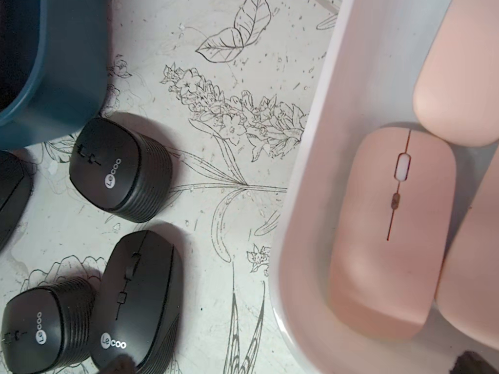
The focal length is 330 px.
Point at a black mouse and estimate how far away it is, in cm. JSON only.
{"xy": [137, 305], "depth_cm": 21.4}
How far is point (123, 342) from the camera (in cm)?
21.0
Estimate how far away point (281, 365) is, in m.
0.211
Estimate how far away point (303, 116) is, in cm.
22.7
